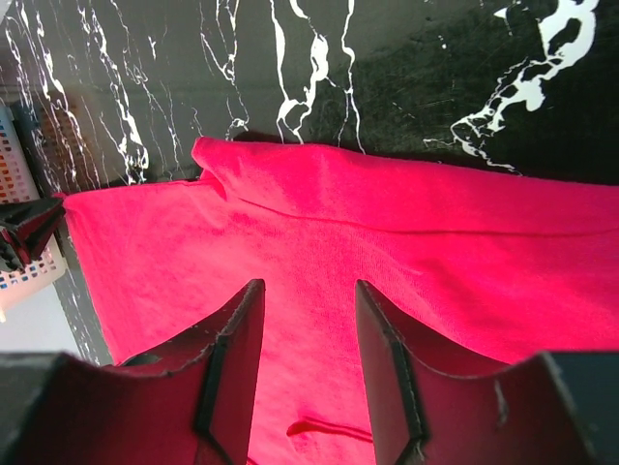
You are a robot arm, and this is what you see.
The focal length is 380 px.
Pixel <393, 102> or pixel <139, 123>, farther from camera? Pixel <139, 123>
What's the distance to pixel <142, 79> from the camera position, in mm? 301 millimetres
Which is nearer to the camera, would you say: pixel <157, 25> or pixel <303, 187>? Pixel <303, 187>
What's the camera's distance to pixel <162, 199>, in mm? 335 millimetres
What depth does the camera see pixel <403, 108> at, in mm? 168 millimetres
